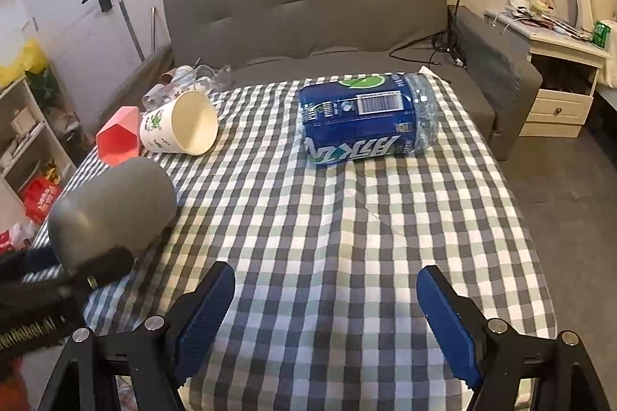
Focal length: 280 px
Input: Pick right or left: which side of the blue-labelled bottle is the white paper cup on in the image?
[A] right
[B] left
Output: B
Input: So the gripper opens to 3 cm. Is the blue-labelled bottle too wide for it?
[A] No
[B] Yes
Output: B
